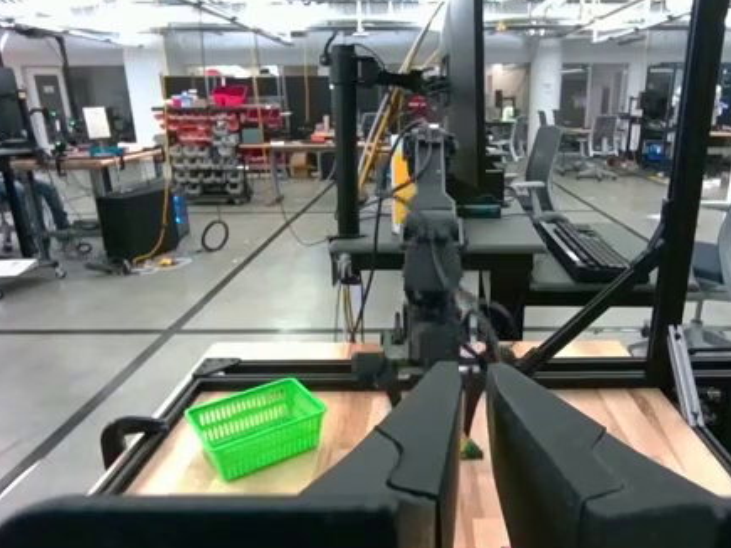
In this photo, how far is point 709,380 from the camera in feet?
2.162

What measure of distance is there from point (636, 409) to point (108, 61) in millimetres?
4879

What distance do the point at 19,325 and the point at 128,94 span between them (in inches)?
94.20

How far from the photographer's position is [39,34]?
439.7 cm

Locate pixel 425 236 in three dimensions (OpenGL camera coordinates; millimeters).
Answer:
(61, 37, -535)

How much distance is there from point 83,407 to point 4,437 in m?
0.255

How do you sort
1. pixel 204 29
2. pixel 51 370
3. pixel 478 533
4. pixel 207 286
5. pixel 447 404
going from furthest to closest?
pixel 204 29 > pixel 207 286 > pixel 51 370 > pixel 478 533 > pixel 447 404

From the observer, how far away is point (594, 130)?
13.462 feet

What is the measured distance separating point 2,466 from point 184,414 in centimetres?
165.5

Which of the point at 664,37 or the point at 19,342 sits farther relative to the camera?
the point at 664,37

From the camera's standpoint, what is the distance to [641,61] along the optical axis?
3.992m

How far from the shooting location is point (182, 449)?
0.647 m

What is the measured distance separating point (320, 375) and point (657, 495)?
726 mm

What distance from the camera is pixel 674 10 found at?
3803 millimetres

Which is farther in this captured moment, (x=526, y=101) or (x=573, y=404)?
(x=526, y=101)

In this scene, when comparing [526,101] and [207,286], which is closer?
[207,286]

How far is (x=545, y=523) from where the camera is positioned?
6.9 cm

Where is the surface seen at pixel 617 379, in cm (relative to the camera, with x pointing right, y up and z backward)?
(33.9, -14.1, -69.5)

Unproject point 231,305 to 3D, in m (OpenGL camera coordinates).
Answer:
(-0.708, -0.169, -2.996)

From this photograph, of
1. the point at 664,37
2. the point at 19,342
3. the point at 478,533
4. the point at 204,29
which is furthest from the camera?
the point at 204,29

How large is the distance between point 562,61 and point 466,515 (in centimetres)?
425.0

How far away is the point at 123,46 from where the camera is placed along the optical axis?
4459 millimetres

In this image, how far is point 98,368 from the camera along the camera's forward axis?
246.4cm
